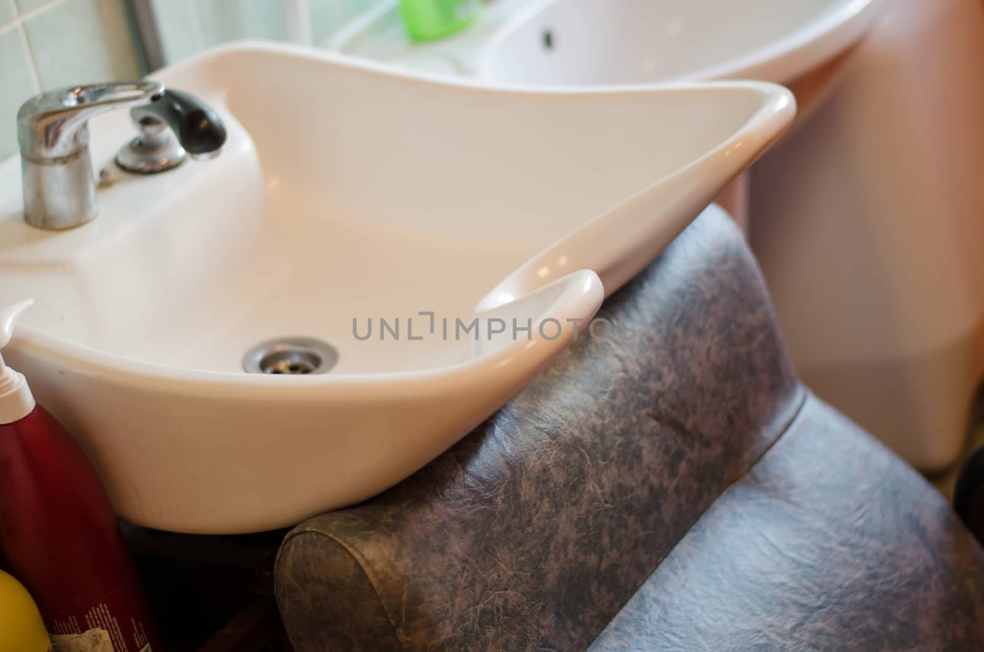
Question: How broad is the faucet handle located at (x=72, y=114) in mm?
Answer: About 43 mm across.

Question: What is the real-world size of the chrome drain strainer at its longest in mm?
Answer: 76 mm, roughly.

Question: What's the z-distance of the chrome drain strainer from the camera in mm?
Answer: I'd estimate 1162 mm.

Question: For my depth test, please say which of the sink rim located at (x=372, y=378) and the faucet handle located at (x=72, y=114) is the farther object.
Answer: It's the faucet handle.

